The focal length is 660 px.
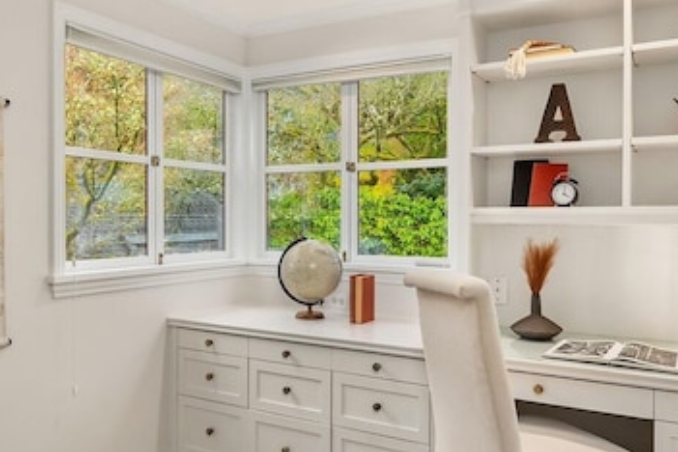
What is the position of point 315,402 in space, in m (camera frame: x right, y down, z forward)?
(-0.10, 0.76, 2.77)

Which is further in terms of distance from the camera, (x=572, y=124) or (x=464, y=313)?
(x=572, y=124)

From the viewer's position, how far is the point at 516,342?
263cm

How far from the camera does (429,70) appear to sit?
331 centimetres

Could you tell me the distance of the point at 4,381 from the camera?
8.02ft

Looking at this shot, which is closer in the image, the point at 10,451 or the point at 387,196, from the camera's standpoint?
the point at 10,451

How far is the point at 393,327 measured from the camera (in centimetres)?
302

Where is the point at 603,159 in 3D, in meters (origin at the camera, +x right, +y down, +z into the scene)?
(1.10, -0.27, 2.80)

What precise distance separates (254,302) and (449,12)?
1850 mm

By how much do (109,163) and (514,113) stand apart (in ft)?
6.07

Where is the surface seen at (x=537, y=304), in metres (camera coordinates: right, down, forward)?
(0.83, 0.33, 2.73)

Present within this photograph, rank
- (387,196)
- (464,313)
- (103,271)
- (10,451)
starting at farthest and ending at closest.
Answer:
(387,196) → (103,271) → (10,451) → (464,313)

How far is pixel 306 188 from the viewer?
12.2 feet

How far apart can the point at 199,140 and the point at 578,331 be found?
2.15 m

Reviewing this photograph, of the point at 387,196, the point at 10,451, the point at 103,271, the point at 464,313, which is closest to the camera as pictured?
the point at 464,313

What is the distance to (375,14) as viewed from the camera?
3426 mm

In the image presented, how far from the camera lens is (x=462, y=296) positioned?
184 centimetres

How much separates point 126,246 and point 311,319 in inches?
37.5

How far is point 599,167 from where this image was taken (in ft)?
9.20

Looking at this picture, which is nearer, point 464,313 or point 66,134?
point 464,313

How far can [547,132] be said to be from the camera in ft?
9.08

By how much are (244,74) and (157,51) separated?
0.70 metres

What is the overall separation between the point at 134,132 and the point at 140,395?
1255mm
